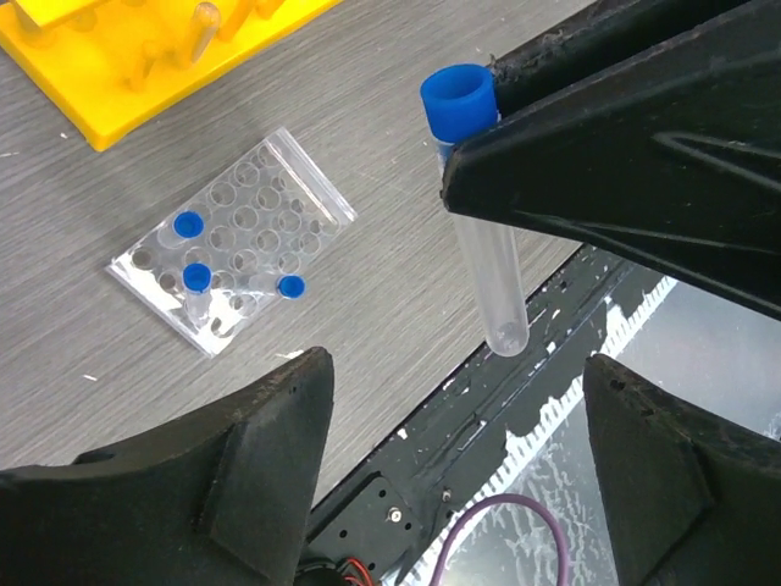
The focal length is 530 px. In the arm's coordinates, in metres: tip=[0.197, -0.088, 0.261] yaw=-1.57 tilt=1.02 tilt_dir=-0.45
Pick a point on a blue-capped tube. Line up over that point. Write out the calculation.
Blue-capped tube: at (459, 100)
Where the gripper would land: (247, 322)
Gap right in the picture ≈ -0.034 m (measured parallel to the ground, though from here the point appears right of the landing spot)
Gap up in the picture ≈ 0.051 m
Picture right, in the arm's axes = (cos(yaw), sin(yaw)) = (cos(-1.57), sin(-1.57)) = (0.001, -1.000)
Picture up, in the arm's axes = (-sin(yaw), cos(yaw)) = (1.000, 0.001)
Move = gap right · picture right + gap up · picture up = -0.034 · (0.001, -1.000) + 0.051 · (1.000, 0.001) = (0.051, 0.034) m
Goal = tip + move = (0.197, -0.088) + (0.051, 0.034) = (0.248, -0.054) m
Distance to move = √(0.051² + 0.034²) = 0.061 m
Lined up to begin with (within 0.02 m)? 0.061 ≥ 0.02, so no
